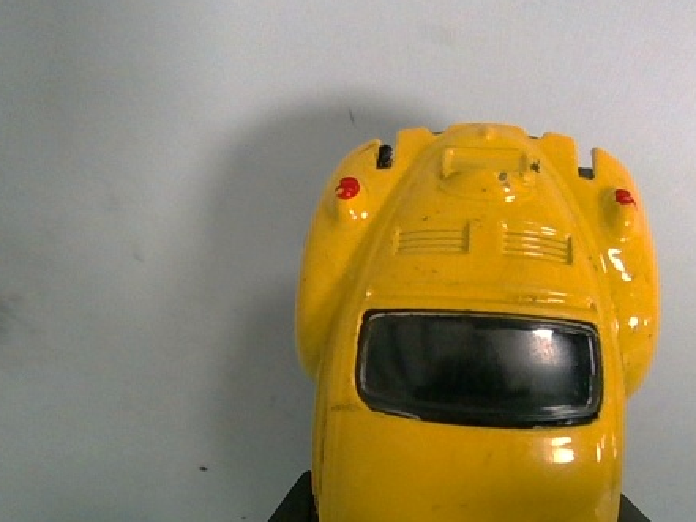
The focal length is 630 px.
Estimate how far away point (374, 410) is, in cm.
7.0
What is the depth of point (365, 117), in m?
0.112
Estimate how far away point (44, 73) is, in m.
0.110
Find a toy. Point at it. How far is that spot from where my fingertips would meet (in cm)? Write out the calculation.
Where the fingertips would meet: at (436, 476), depth ≈ 10.2 cm
Toy: at (478, 290), depth ≈ 7.0 cm
Ahead = object depth − fingertip depth = 7.0 − 10.2 = -3.2 cm
Right of the fingertips ≈ 0.2 cm
Down from the fingertips ≈ -2.7 cm
Straight-line distance = √(ahead² + right² + down²) = √((-3.2)² + 0.2² + (-2.7)²) = 4.2 cm
